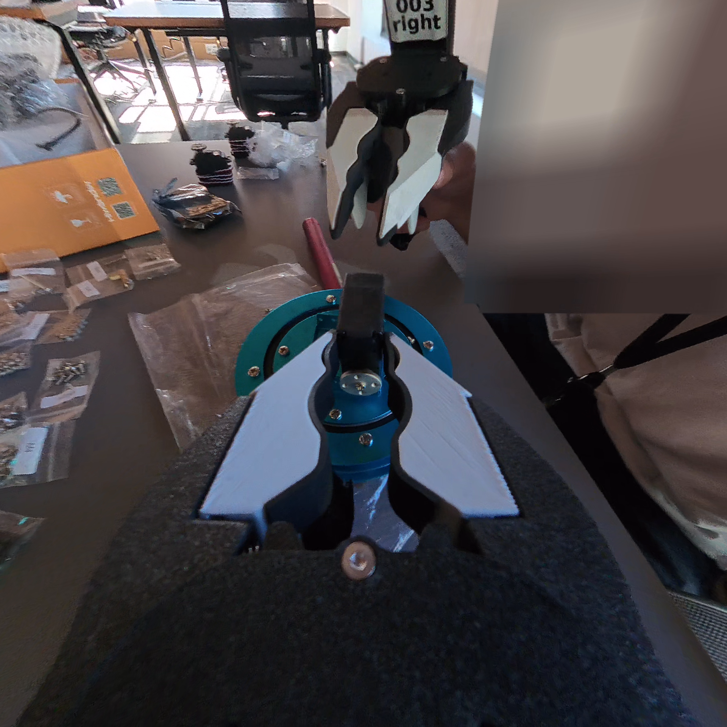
Prompt: From the camera, how far is the surface at 203,128? Use cm. No need to be exact. Use a full sentence.
Response: The camera is separated from the surface at 203,128 by 269 cm.

Prompt: How far is it from the surface at 395,245 over to the surface at 51,109? Use cm. No need to be exact. Use a full sentence.
Response: The estimated distance from the surface at 51,109 to the surface at 395,245 is 48 cm.

Prompt: Please report the distance between the lens and the surface at 0,518. Use cm. No need to be exact. Use a full sentence.
Response: The distance from the camera to the surface at 0,518 is 18 cm.

Prompt: is the surface at 395,245 closer than 60 cm to the camera
Write 1 for yes and 0 for no.
Response: 1

Prompt: Depth comparison between the surface at 467,5 and the surface at 0,225: which is farther? Use a full sentence.
Response: As for the surface at 467,5 and the surface at 0,225, the farther away is the surface at 467,5.

Prompt: Of the surface at 305,22 and the surface at 51,109, which is a longer way from the camera? Use a full sentence.
Response: Between the surface at 305,22 and the surface at 51,109, the object deeper in the scene is the surface at 305,22.

